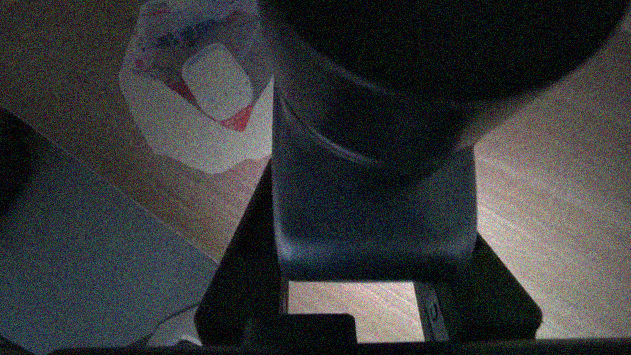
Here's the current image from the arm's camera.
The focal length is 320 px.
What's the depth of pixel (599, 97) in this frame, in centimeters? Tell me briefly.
Estimated at 37.7 centimeters.
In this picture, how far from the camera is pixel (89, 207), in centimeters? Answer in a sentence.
I'd estimate 129.8 centimeters.
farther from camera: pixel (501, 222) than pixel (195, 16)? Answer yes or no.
no
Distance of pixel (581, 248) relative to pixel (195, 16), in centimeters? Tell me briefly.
Estimated: 54.0 centimeters.
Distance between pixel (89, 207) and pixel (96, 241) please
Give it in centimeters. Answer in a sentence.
I'd say 15.4 centimeters.
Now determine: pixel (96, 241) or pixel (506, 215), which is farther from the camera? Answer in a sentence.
That would be pixel (96, 241).
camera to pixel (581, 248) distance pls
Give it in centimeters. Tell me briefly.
Somewhere near 33.3 centimeters.
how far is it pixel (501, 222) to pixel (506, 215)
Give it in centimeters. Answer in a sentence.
That's roughly 1.1 centimeters.
